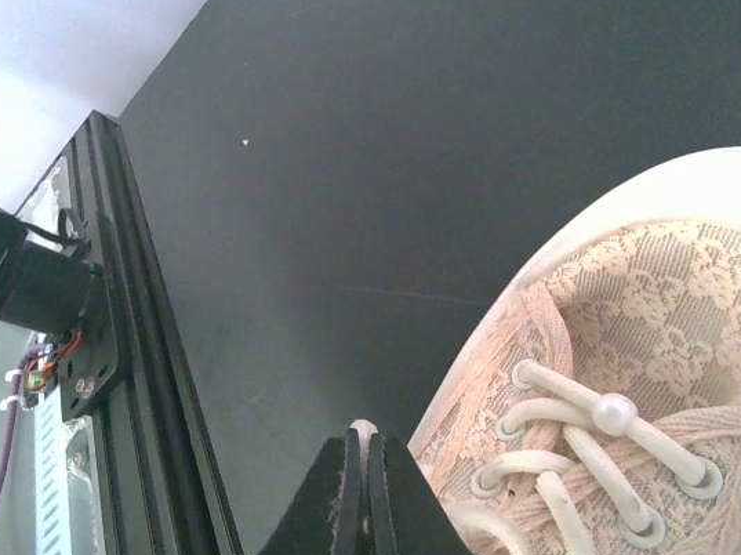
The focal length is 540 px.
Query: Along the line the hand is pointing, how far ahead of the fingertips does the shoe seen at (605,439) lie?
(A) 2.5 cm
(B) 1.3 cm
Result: (A)
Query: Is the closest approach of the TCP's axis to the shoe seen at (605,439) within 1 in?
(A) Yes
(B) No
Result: (B)
